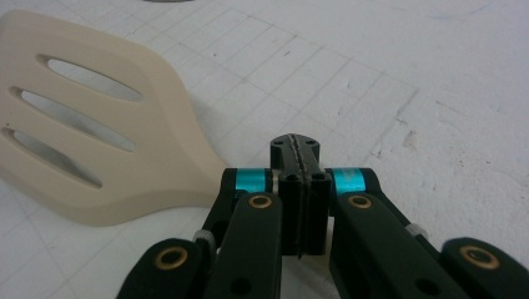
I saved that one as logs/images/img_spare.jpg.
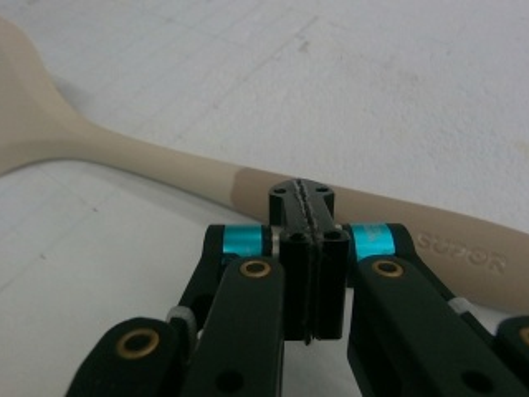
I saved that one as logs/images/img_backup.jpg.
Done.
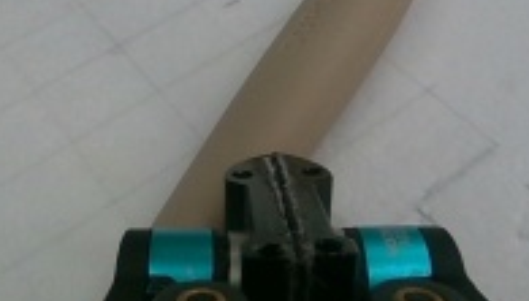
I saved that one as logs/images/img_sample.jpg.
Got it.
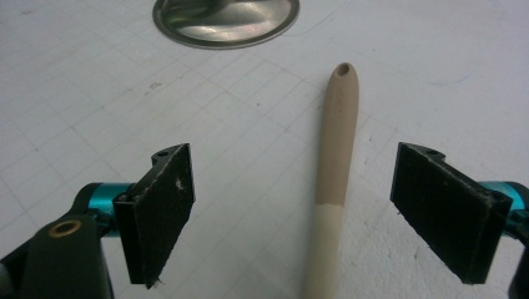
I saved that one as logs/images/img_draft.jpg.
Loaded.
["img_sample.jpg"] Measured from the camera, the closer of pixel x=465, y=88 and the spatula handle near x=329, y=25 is the spatula handle near x=329, y=25.
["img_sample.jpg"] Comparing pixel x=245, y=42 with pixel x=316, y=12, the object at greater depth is pixel x=245, y=42.
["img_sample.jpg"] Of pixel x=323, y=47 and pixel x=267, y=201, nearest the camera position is pixel x=267, y=201.
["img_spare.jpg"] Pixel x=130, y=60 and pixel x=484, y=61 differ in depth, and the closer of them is pixel x=130, y=60.
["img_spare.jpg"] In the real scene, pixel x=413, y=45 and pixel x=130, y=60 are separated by fifteen centimetres, point to point.
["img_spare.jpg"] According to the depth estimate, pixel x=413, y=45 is sixteen centimetres from the camera.
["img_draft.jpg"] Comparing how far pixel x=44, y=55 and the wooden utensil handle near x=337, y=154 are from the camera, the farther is pixel x=44, y=55.
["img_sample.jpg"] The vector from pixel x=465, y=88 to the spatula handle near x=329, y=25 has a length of five centimetres.
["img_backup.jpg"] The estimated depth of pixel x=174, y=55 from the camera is twenty centimetres.
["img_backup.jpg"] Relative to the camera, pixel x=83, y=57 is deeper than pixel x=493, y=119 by five centimetres.
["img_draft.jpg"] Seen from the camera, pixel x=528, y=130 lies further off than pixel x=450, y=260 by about twelve centimetres.
